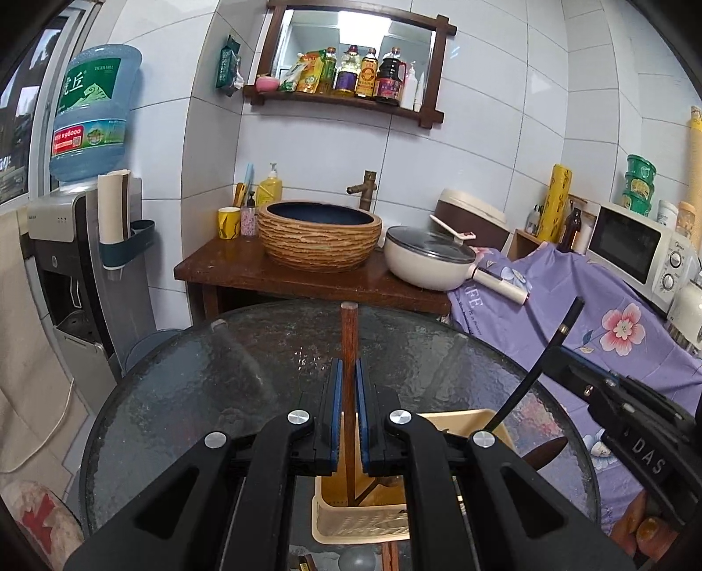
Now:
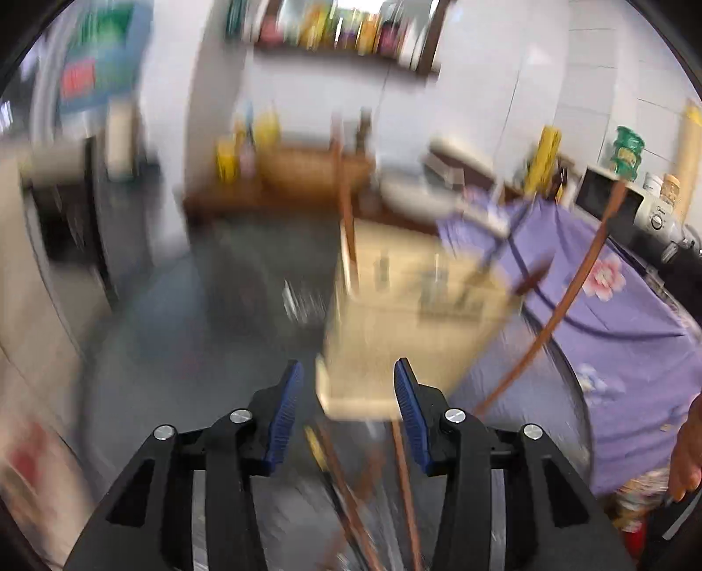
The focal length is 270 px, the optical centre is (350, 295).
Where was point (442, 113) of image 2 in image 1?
[448, 161]
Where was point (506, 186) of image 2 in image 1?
[518, 233]
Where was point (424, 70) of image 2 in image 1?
[427, 114]
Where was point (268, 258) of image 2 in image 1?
[261, 352]
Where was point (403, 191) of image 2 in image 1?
[410, 257]
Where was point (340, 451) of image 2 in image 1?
out of view
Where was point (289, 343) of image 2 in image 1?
hidden
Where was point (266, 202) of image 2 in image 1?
[264, 273]
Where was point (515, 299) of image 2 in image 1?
hidden
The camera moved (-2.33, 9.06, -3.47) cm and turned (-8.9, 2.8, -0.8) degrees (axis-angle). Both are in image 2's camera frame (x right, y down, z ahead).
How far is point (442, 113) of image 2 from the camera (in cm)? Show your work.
In image 1: (448, 161)
Lens distortion: too large to triangulate
Estimated depth ~ 92.2 cm
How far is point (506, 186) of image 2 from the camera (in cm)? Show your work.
In image 1: (518, 233)
Lens distortion: too large to triangulate
Estimated depth ~ 110.6 cm
